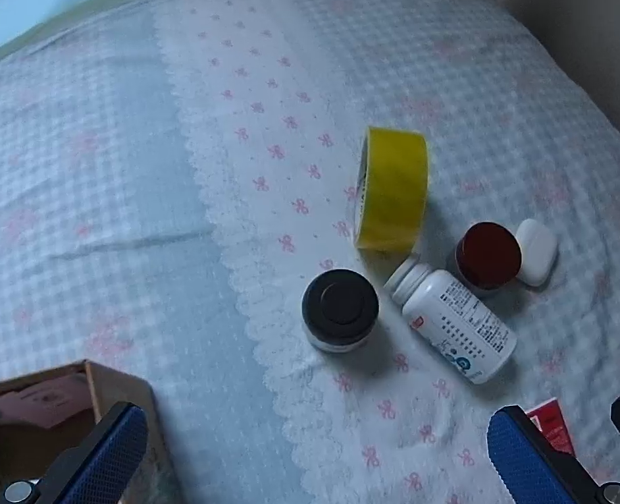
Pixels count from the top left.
- How far does the camera sit from point (226, 429), in centimeters? Round it.
- I'd say 28 cm.
- So how far away from us is point (353, 391) in this picture, in centimeters? Round it.
- 29 cm.
- Estimate the distance between the camera and point (316, 209). Report lengths in centimeters. Round it.
- Estimated at 34 cm.
- nearer the camera? point (160, 351) or point (72, 46)
- Looks like point (160, 351).
- Is point (328, 187) more distant from the camera than 20 cm?
- yes
